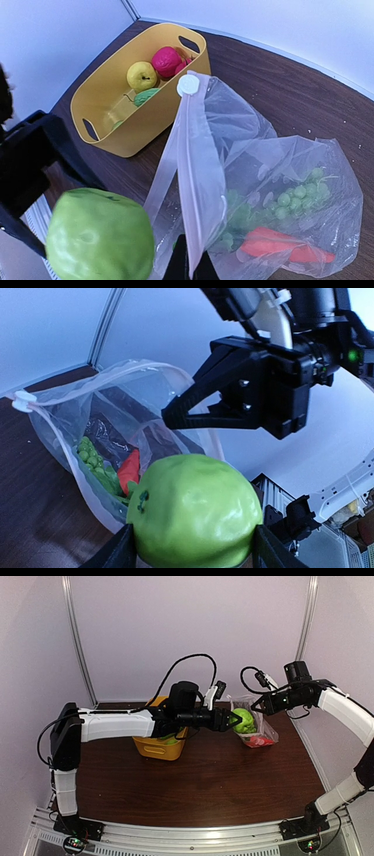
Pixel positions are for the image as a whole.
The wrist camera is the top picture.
is the camera less than 30 cm away from the yellow fruit at column 141, row 74
(yes/no)
no

Can you measure the red fruit at column 168, row 61 to the yellow fruit at column 141, row 74? No need to be exact.
7 cm

Give the depth of the red fruit at column 168, row 61 relative to the camera. No need to be exact.
44 cm

Roughly how far is the surface at column 54, row 200 from the surface at column 274, row 271 in the actual scene? No need to be exact.
56 cm

Measure how far the surface at column 287, row 47 and the surface at column 337, row 258 are from each other. No need to be exact.
47 cm

